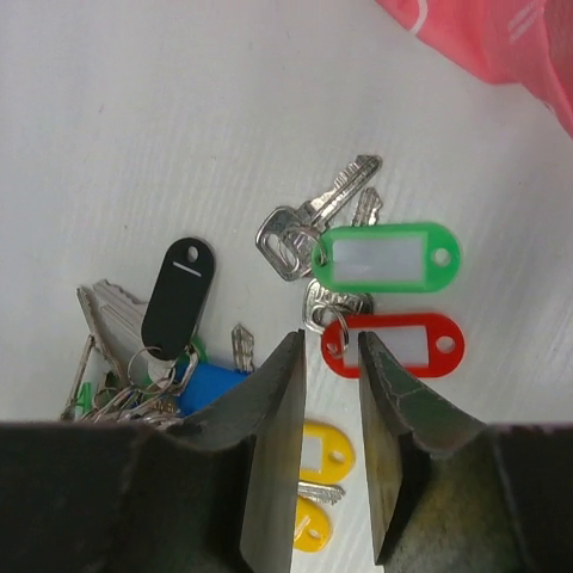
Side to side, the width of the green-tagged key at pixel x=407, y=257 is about 0.02 m.
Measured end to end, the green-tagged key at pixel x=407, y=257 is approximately 0.05 m.
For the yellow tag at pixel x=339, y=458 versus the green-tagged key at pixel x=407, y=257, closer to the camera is the green-tagged key.
